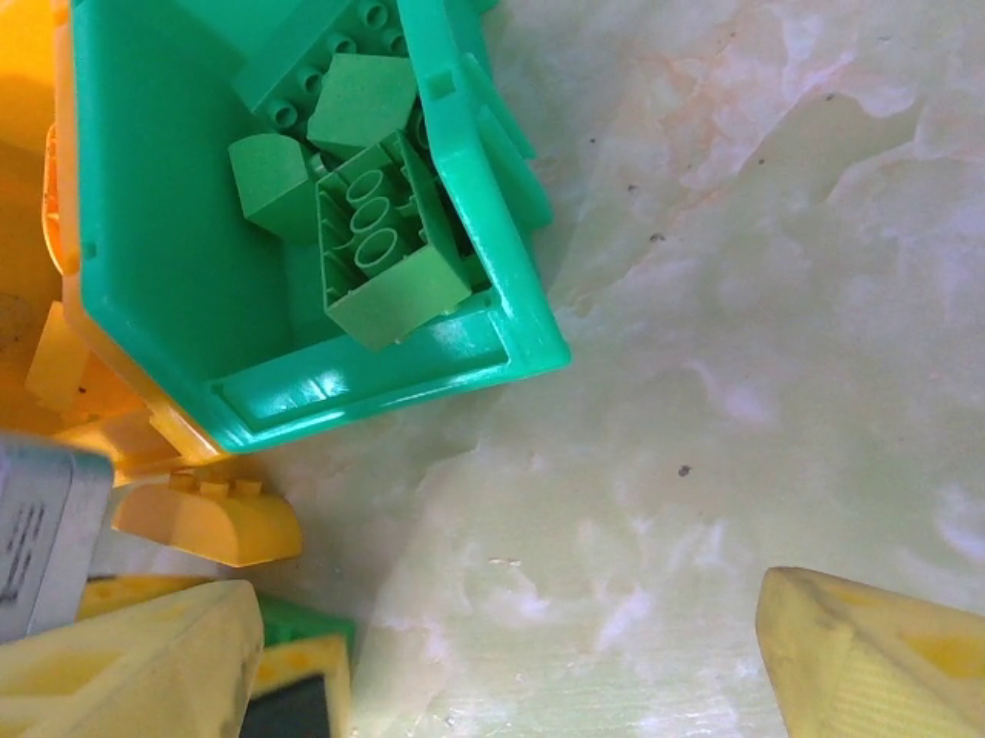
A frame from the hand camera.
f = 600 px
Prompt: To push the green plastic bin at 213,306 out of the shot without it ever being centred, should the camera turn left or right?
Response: right

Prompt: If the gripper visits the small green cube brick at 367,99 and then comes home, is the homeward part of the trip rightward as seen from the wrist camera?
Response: yes

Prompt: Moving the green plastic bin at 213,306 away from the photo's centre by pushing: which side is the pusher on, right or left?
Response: right

